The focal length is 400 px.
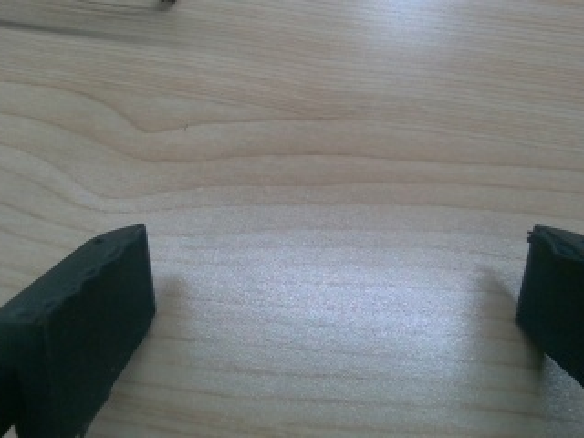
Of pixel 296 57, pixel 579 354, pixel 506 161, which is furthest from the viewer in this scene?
pixel 296 57

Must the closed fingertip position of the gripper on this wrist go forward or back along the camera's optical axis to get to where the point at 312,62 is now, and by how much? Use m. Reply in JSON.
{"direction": "forward", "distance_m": 0.025}

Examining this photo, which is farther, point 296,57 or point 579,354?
point 296,57

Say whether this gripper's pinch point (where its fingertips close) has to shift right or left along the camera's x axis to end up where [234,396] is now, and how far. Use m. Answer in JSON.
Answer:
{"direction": "left", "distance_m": 0.024}

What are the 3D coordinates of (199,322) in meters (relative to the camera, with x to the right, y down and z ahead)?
(-0.023, 0.025, 0.098)

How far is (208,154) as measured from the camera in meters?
0.12

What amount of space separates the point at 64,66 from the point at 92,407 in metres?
0.12

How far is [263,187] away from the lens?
11.5 centimetres

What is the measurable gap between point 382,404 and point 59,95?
0.445ft

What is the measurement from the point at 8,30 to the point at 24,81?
0.097ft

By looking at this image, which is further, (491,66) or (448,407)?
(491,66)

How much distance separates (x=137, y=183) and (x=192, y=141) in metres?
0.02

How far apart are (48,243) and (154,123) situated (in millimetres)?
47

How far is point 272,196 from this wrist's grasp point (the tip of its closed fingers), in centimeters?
2.2

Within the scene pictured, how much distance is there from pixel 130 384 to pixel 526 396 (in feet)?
0.30

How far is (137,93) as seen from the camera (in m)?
0.13

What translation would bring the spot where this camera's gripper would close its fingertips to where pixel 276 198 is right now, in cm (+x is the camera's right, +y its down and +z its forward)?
(-1.6, -1.4, 0.1)

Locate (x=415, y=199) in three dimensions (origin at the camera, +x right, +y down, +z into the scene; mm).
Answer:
(35, -5, 112)

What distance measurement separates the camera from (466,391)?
9.0 cm

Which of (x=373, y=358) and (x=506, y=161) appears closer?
(x=373, y=358)

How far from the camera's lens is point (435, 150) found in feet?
0.39

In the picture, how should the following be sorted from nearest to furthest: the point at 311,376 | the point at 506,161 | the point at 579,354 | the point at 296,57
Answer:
the point at 579,354 < the point at 311,376 < the point at 506,161 < the point at 296,57

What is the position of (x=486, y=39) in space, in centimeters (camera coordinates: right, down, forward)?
(7.1, -6.5, 14.2)

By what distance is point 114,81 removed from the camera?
0.444 feet

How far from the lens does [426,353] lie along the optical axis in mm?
93

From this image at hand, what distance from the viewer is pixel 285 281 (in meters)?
0.10

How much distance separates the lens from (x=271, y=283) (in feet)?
0.34
